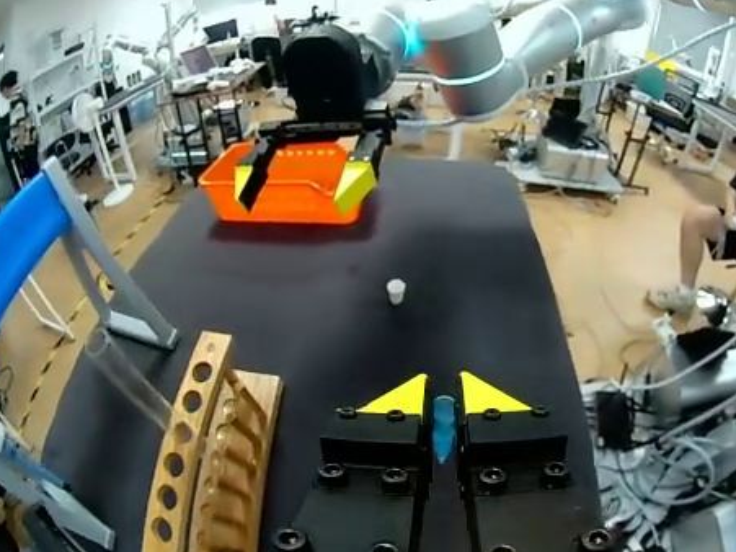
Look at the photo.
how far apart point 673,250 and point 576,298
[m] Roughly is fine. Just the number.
0.9
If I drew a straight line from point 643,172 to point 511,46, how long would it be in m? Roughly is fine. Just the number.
2.9
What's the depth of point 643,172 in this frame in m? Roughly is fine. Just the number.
2.2
